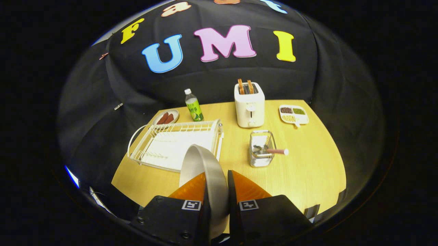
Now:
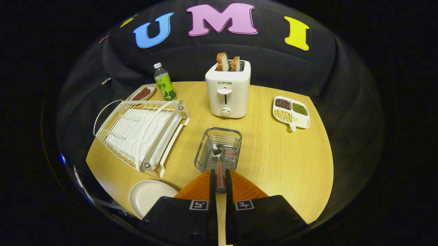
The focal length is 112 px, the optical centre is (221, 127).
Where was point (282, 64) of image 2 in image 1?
[277, 78]
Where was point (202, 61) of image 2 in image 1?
[216, 85]
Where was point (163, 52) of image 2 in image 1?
[179, 78]
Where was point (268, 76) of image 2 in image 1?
[270, 90]
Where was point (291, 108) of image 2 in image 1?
[292, 112]
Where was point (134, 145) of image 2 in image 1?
[179, 162]
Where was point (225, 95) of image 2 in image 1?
[251, 111]
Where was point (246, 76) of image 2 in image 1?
[262, 96]
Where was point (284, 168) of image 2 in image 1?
[301, 151]
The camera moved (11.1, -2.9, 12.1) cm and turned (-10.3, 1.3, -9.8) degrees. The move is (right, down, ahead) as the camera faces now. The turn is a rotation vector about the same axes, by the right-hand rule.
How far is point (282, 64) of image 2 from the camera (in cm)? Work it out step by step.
Same point in image 1: (277, 78)
Lens distortion: too large to triangulate
Depth ≈ 45.1 cm
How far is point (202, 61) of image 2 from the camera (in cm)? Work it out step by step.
Same point in image 1: (216, 85)
Lens distortion: too large to triangulate
Depth ≈ 51.1 cm
